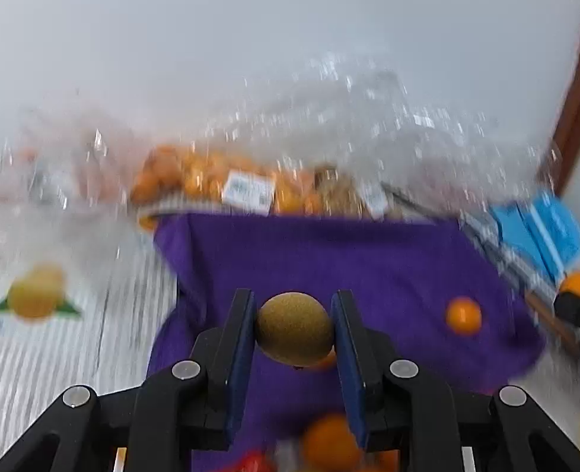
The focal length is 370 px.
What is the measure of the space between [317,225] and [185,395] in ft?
1.04

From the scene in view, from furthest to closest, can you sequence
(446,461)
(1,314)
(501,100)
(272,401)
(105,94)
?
(501,100), (105,94), (1,314), (272,401), (446,461)

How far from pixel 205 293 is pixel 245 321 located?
204mm

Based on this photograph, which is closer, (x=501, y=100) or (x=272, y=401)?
(x=272, y=401)

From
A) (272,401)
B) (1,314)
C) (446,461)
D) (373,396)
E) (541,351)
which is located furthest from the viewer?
(541,351)

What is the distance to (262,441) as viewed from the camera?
0.21 metres

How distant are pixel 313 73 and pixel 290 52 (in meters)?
0.04

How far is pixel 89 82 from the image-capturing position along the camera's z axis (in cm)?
39.2

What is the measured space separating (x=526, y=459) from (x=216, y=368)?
7.1 cm

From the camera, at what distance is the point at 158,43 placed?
0.39m

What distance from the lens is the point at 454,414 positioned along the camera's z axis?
0.06 metres

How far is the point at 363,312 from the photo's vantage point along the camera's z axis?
0.33 meters

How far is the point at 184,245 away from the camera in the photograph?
30.6cm

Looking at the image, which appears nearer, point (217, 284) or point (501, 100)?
point (217, 284)

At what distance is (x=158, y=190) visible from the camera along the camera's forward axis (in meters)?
0.41

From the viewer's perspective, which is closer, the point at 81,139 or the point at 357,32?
the point at 81,139

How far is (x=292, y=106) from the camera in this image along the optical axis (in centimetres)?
45.8

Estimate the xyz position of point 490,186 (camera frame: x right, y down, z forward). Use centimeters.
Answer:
(34.1, -7.9, 55.2)

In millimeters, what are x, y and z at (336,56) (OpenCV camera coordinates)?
(63, -241, 448)

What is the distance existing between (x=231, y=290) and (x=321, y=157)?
9.09 inches

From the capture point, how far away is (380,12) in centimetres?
41.9

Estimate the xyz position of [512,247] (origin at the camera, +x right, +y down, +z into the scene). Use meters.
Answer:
(0.274, 0.019, 0.393)

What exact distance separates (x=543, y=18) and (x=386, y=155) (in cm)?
42.6
